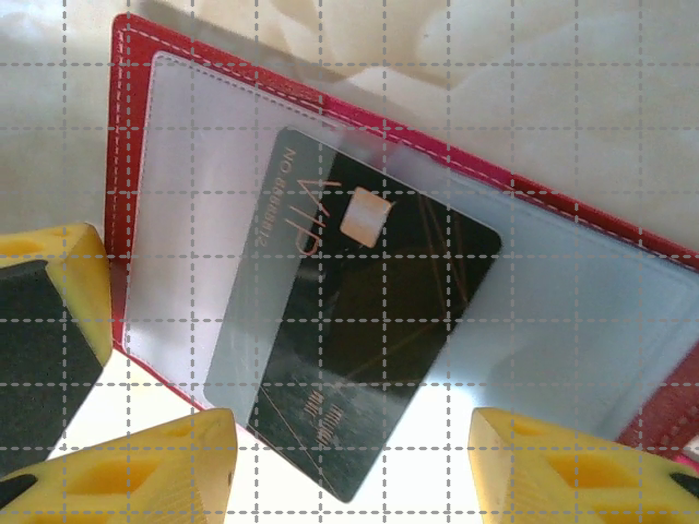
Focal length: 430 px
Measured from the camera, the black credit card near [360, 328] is 101 millimeters away.
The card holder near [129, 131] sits 113 millimeters from the camera.
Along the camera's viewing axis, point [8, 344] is 90 millimeters out.
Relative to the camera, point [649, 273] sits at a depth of 80 millimeters.
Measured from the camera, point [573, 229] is 82 millimeters away.
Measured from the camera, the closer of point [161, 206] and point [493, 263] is point [493, 263].
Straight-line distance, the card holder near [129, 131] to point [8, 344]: 59 millimeters.
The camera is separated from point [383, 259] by 94 millimeters.
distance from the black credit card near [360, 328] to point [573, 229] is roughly 50 millimeters
